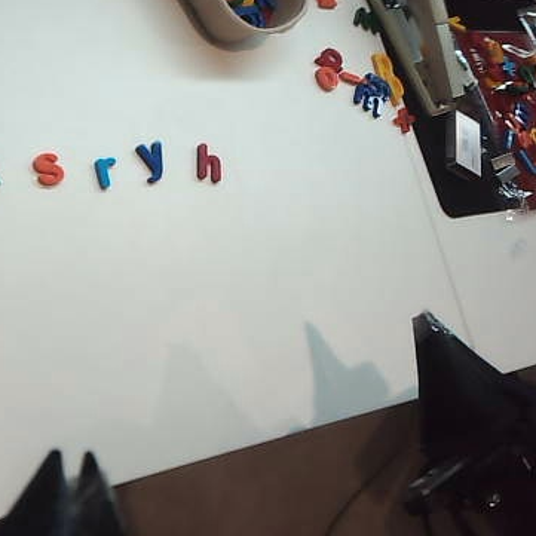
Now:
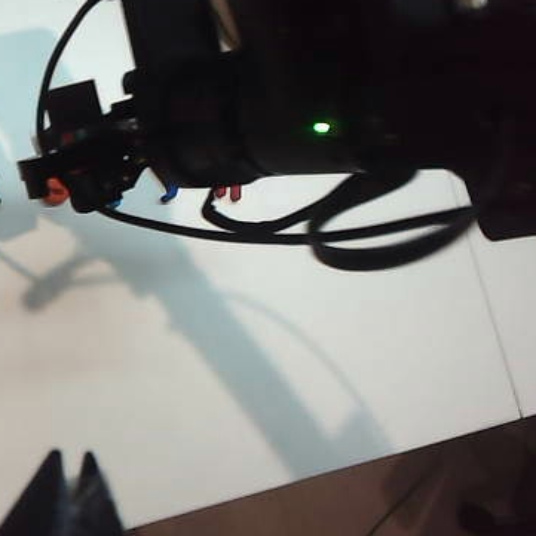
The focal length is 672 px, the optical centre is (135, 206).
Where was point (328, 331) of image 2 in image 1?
[303, 301]
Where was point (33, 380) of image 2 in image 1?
[35, 348]
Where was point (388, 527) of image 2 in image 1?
[361, 503]
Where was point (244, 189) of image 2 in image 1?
[222, 172]
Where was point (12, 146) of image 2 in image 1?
[9, 132]
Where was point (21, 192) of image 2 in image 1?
[18, 174]
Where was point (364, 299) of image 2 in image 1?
[334, 271]
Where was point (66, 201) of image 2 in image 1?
[60, 182]
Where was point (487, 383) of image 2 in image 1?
hidden
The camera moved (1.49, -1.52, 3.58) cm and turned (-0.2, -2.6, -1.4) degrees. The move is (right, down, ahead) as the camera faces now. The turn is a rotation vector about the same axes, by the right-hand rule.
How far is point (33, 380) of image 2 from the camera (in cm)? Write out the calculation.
Same point in image 1: (35, 348)
Lens distortion: small
Without the rotation = (35, 348) rotated by (0.2, 2.6, 1.4) degrees = (63, 343)
Shift in y = 343 − 380 = -37 px
Pixels from centre = 343 − 206 = 137 px
Depth = (focal length × move down − pixels from centre × move ahead) / shift = (672 × (-1.52) − 137 × 3.58) / (-37) = (-1021.44 − 490.46) / (-37) = -1511.9 / (-37) = 40.9 cm
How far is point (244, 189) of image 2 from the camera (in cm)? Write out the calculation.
Same point in image 1: (222, 172)
Lens distortion: small
Without the rotation = (222, 172) rotated by (0.2, 2.6, 1.4) degrees = (254, 172)
Shift in y = 172 − 189 = -17 px
Pixels from centre = 172 − 206 = -34 px
Depth = (focal length × move down − pixels from centre × move ahead) / shift = (672 × (-1.52) − (-34) × 3.58) / (-17) = (-1021.44 − (-121.72)) / (-17) = -899.72 / (-17) = 52.9 cm
